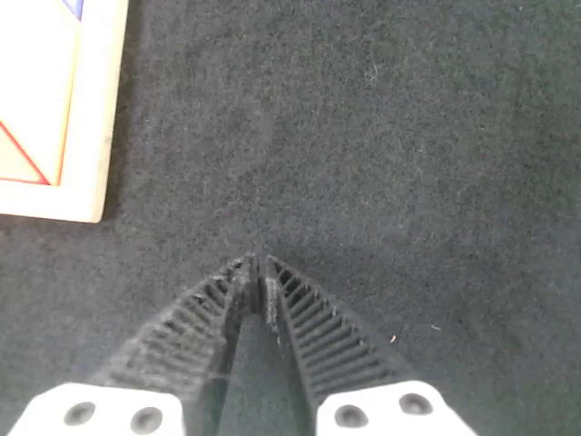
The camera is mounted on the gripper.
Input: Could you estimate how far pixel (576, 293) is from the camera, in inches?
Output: 5.4 in
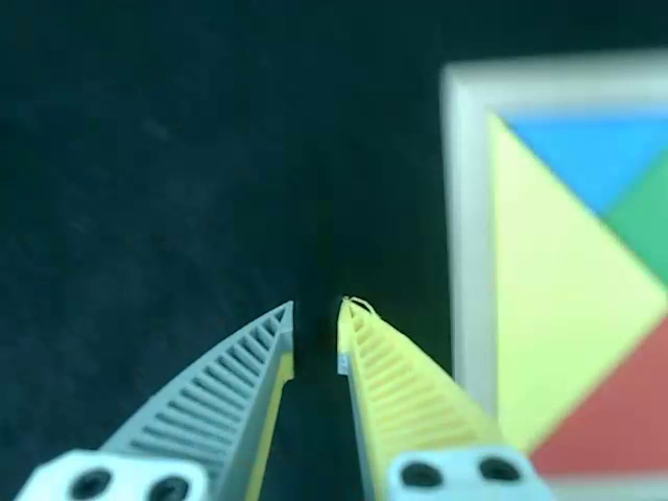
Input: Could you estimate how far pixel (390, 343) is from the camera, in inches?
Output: 4.4 in
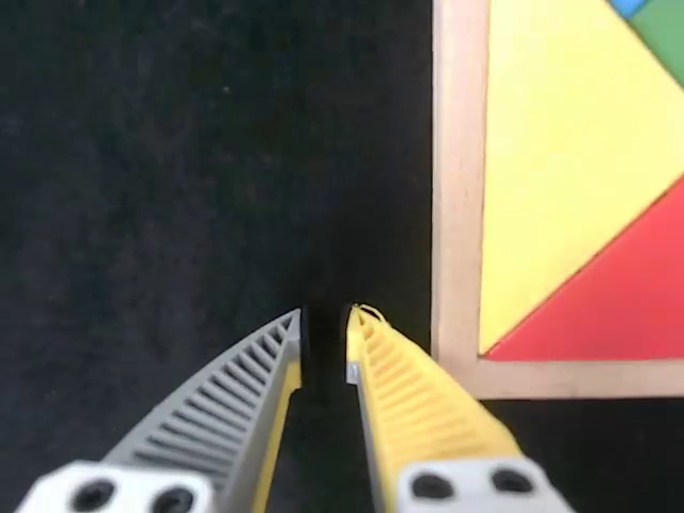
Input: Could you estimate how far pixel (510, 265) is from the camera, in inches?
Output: 5.0 in
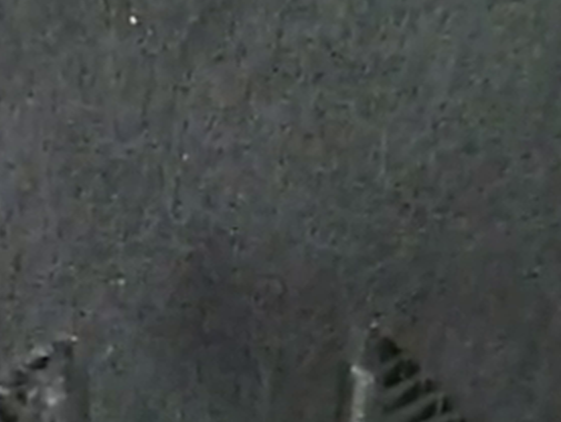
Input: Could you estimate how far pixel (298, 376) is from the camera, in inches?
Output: 5.8 in
